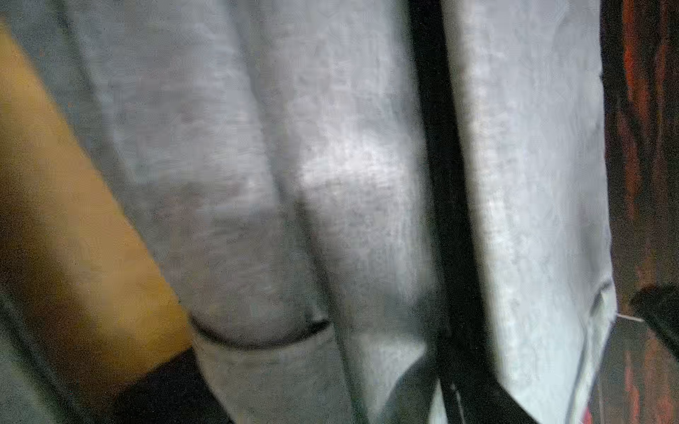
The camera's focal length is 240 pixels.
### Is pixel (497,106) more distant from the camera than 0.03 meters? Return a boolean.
true

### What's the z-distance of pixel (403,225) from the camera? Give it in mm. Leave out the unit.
81

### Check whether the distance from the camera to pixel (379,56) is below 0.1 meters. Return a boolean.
true

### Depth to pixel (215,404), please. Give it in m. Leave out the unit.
0.066

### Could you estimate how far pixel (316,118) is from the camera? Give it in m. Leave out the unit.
0.063

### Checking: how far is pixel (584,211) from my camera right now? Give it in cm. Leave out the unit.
14.0

